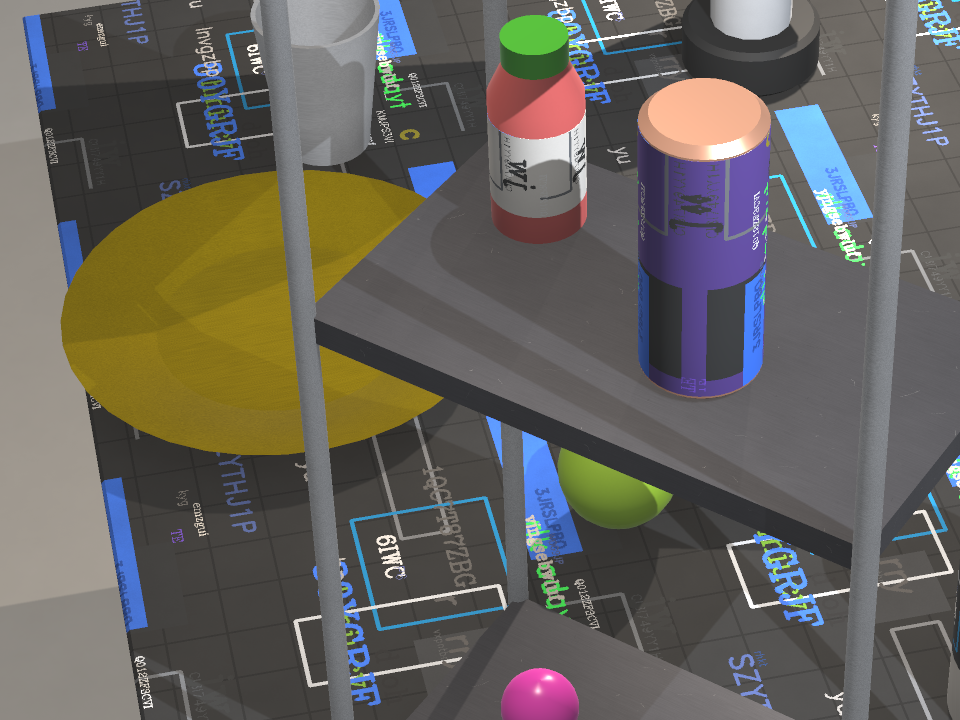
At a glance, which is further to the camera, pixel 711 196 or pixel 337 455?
pixel 337 455

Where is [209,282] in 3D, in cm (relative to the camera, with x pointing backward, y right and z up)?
(-187.3, -16.4, 4.7)

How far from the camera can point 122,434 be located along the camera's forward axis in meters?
1.78

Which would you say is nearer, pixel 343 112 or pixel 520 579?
pixel 520 579

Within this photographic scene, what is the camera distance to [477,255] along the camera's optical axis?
1.38m

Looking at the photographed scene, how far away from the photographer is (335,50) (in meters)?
1.89

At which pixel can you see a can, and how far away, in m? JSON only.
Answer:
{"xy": [702, 236], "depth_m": 1.235}

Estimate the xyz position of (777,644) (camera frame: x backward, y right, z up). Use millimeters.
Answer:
(-1636, 158, -151)

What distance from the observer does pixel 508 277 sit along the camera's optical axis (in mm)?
1363

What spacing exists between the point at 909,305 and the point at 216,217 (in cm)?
66.9

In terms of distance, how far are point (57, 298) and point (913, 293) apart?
207.3cm

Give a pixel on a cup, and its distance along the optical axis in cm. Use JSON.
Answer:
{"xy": [331, 74], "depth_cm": 190.5}

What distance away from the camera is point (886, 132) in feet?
3.56

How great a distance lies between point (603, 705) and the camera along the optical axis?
1.59 meters

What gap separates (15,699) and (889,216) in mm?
1898

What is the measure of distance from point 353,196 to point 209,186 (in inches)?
3.56

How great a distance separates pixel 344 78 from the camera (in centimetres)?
191.2

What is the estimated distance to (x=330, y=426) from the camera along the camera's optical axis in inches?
69.18

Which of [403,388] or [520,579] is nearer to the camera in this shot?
[520,579]
